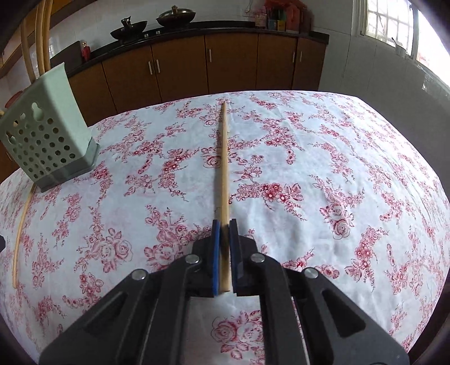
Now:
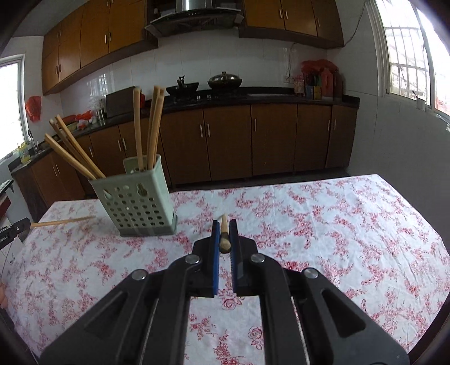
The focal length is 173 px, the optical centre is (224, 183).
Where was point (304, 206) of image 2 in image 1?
[275, 112]
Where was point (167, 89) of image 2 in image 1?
[112, 33]
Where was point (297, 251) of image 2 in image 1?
[277, 168]
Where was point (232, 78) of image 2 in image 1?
[184, 11]
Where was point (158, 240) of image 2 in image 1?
[74, 183]
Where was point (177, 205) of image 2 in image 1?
[102, 132]
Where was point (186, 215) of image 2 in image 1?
[111, 141]
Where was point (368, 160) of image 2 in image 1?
hidden
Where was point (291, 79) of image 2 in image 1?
[252, 13]
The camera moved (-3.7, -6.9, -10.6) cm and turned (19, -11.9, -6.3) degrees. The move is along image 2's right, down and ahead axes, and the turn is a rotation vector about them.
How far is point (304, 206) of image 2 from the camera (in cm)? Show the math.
In image 1: (275, 112)
Lens distortion: too large to triangulate
Depth by eye ≈ 35.8 cm
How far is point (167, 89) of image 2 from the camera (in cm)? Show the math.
In image 1: (112, 33)
Lens distortion: too large to triangulate
Depth by eye ≈ 134.7 cm
